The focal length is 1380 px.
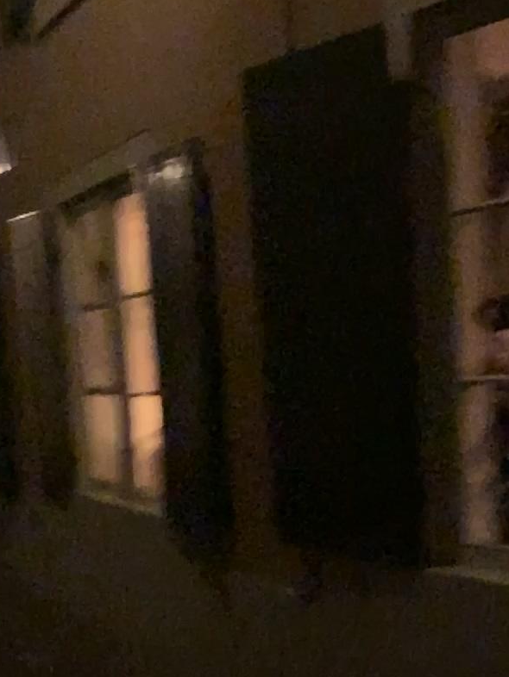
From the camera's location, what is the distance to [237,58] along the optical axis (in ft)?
15.5

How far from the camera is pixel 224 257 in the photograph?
15.9ft

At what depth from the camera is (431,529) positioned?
13.1 feet

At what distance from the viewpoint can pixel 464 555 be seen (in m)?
3.92

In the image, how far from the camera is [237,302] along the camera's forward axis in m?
4.75

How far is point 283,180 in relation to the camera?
14.2 feet

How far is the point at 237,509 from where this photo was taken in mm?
4872

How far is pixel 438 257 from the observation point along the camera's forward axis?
3936mm
